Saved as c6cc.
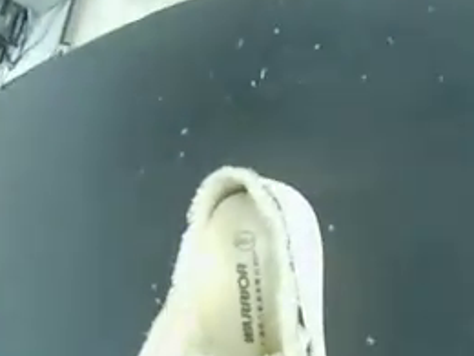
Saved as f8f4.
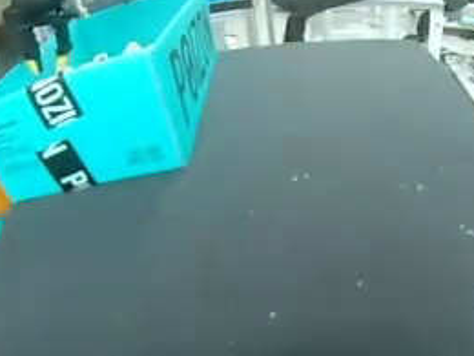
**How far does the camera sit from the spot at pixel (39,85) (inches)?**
The depth is 15.7in.

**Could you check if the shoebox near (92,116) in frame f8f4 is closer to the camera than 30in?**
Yes.

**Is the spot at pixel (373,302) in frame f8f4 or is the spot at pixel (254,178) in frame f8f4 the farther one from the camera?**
Farther: the spot at pixel (254,178) in frame f8f4

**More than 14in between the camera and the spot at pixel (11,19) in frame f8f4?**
Yes.

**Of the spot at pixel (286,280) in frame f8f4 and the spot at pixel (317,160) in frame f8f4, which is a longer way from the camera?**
The spot at pixel (317,160) in frame f8f4, it's more distant.

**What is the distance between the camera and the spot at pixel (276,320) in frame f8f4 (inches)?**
About 11.4in from the camera.

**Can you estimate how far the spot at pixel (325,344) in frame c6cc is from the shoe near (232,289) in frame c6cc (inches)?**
Close to 2.8in.

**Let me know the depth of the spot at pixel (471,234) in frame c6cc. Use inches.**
7.9in.

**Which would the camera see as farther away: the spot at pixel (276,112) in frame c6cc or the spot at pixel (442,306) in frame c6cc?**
I'd go with the spot at pixel (276,112) in frame c6cc.

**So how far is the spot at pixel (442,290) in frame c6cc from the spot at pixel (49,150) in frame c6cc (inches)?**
approx 15.7in

